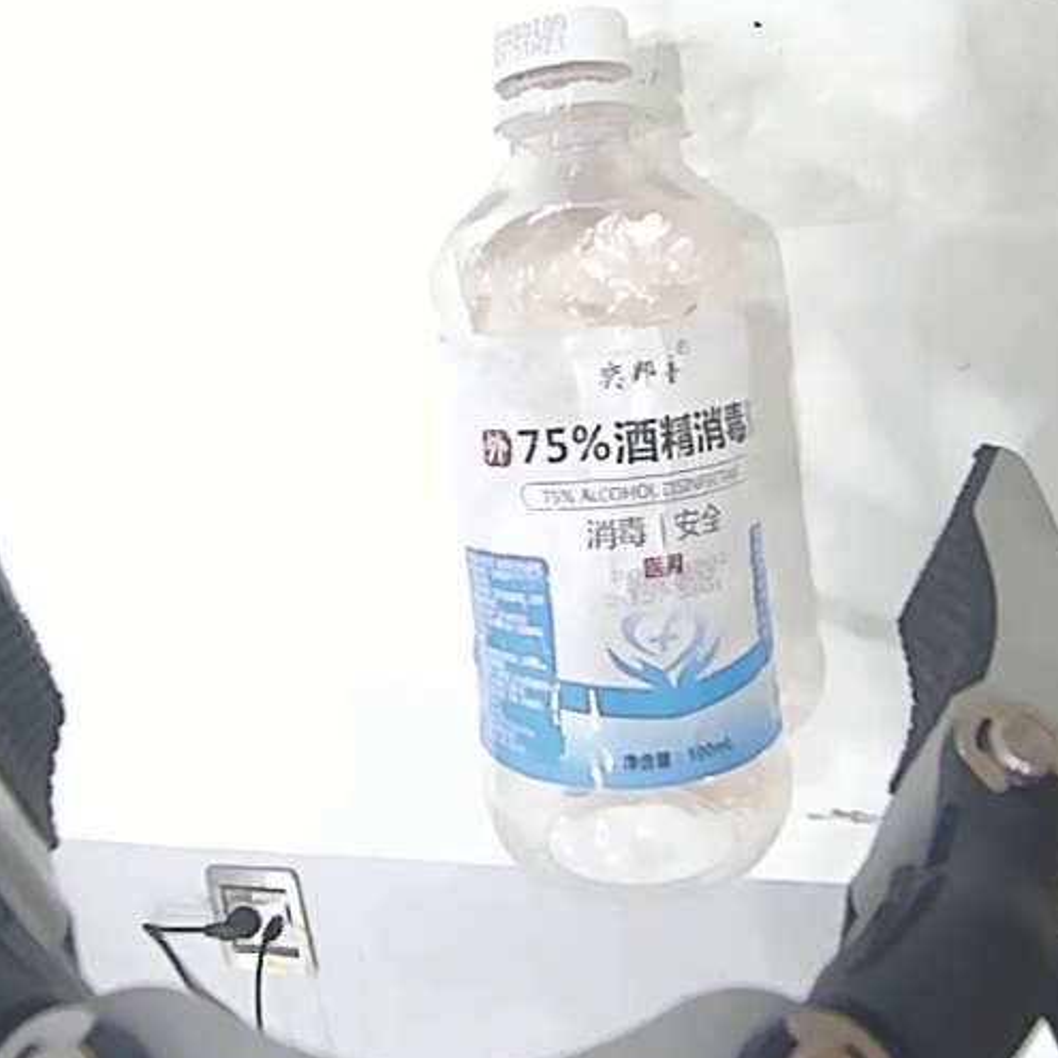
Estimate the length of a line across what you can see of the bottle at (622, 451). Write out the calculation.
True span ≈ 17.4 cm
Opposite edges: (578, 10), (666, 886)
Apparent span = √((666 − 578)² + (886 − 10)²) = 880 px
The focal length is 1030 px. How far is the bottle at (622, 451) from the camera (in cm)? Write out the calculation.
Distance = focal length × true span ÷ apparent span = 1030 × 17.4 ÷ 880 = 20.4 cm
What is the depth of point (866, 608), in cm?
23.7
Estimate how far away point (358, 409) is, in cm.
27.7
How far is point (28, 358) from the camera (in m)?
0.316
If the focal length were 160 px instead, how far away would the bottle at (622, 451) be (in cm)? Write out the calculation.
Distance = focal length × true span ÷ apparent span = 160 × 17.4 ÷ 880 = 3.2 cm
